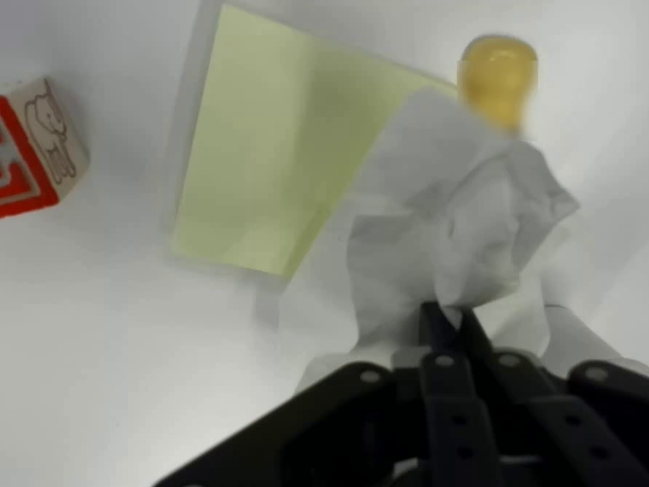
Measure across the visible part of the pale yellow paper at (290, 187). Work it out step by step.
Real size ≈ 7.8 cm
Edge pixels: (261, 271), (340, 46)
Apparent size = √((340 − 261)² + (271 − 46)²) = 238 px
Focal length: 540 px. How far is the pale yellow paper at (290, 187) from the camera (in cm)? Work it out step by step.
Depth = focal length × real size ÷ apparent size = 540 × 7.8 ÷ 238 = 17.7 cm
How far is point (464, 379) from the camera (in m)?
0.119
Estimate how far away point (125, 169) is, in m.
0.171
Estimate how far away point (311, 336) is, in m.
0.172
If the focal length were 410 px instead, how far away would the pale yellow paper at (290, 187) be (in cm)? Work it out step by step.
Depth = focal length × real size ÷ apparent size = 410 × 7.8 ÷ 238 = 13.4 cm
